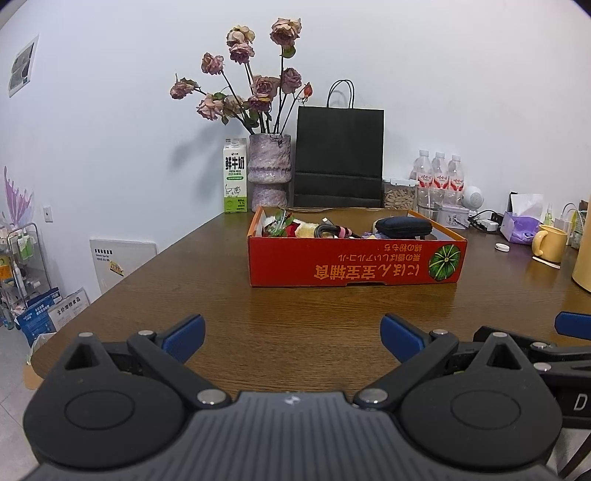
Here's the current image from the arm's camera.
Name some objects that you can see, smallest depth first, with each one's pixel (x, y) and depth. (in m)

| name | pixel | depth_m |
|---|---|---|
| red cardboard box | [273, 262] | 0.362 |
| dried pink rose | [284, 32] | 0.489 |
| dried pink rose | [240, 53] | 0.551 |
| dried pink rose | [239, 34] | 0.562 |
| purple tissue pack | [516, 229] | 0.607 |
| dried pink rose | [211, 64] | 0.616 |
| dried pink rose | [265, 88] | 0.625 |
| dried pink rose | [291, 81] | 0.637 |
| dried pink rose | [209, 107] | 0.638 |
| dried pink rose | [182, 87] | 0.648 |
| dried pink rose | [264, 104] | 0.653 |
| dried pink rose | [232, 105] | 0.751 |
| black paper bag | [339, 154] | 0.755 |
| clear plastic food jar | [398, 194] | 0.767 |
| marble flower vase | [269, 164] | 0.774 |
| clear plastic bottle | [455, 172] | 0.789 |
| clear plastic bottle | [440, 176] | 0.794 |
| green white milk carton | [234, 153] | 0.801 |
| clear plastic bottle | [422, 170] | 0.804 |

